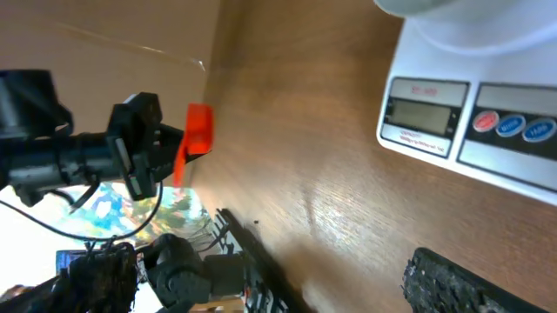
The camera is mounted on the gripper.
After a horizontal flip of this photo, the display would be on which side of the gripper: right or left?
Answer: Left
If the left and right halves of the photo were swapped, would the display end up in the right half?
Answer: No
